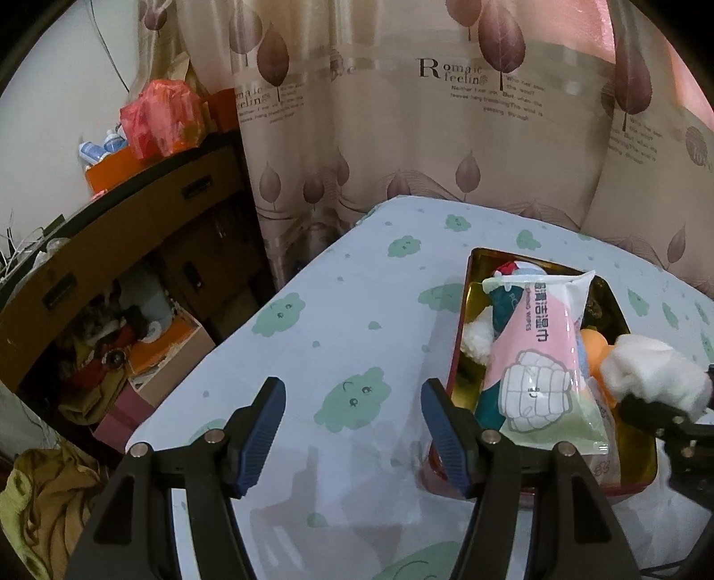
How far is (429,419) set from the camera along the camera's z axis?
0.347ft

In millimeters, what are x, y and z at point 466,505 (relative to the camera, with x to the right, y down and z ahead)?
(74, 129, 132)

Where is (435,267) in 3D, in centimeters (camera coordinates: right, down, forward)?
(10.5, -5.0, 33.2)

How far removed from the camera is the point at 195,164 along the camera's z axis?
0.526m

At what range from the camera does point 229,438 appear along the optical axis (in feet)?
0.234

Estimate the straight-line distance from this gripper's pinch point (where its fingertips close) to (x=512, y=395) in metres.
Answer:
0.093

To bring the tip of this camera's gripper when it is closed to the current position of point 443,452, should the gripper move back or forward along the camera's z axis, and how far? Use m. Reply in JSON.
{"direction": "back", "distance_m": 0.046}

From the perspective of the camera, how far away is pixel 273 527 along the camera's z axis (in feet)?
0.434

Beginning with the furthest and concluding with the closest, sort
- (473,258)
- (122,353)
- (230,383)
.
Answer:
(122,353) → (473,258) → (230,383)

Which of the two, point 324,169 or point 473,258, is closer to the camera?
point 473,258

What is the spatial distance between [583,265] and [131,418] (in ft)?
3.608

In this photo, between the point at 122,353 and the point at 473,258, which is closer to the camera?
the point at 473,258

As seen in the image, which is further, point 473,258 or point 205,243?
point 205,243

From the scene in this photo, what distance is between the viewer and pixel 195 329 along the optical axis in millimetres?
707

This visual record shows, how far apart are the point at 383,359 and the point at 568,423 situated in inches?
6.28

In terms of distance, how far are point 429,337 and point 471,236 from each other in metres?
0.231

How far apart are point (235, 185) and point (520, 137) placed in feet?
2.258

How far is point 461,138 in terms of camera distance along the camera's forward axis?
1.345 ft

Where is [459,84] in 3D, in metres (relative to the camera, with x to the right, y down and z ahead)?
(0.190, -0.396, 0.338)

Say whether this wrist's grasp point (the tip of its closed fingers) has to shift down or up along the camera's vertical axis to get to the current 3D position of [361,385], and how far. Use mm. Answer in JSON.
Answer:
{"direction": "down", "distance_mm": 29}

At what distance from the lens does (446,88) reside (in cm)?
35.5

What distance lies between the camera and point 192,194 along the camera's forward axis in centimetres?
55.2

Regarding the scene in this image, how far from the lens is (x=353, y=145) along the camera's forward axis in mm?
484

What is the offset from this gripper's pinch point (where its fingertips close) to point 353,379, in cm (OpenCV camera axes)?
(0.1, 2.5, 9.1)

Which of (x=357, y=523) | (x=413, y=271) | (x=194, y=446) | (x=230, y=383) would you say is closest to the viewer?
(x=194, y=446)

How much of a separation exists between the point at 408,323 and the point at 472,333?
76mm

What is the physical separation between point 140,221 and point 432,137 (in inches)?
24.98
